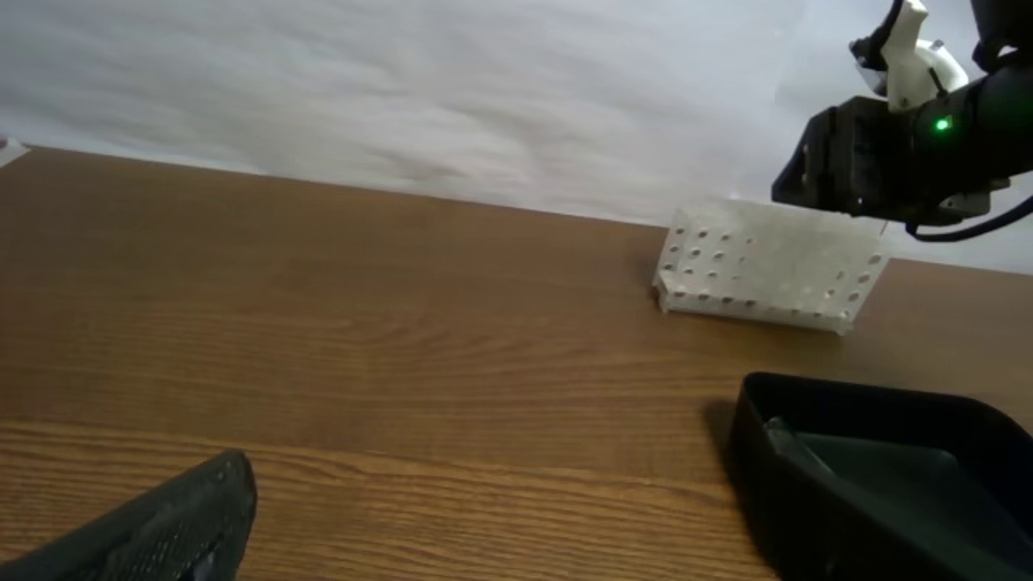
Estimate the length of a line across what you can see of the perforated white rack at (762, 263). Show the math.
Actual span: about 19.1 cm
Edge pixels: (664, 250), (877, 278)
Span in the image = sqrt((877 - 664)^2 + (278 - 250)^2) = 215 px
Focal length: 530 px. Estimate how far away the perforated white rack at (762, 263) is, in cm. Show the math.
Depth = focal length * actual span / span in the image = 530 * 19.1 / 215 = 47.1 cm
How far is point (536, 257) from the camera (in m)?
0.540
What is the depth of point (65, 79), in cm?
57.3
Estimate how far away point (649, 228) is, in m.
0.640
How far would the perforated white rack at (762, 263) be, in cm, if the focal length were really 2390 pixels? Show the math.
Depth = focal length * actual span / span in the image = 2390 * 19.1 / 215 = 212.3 cm
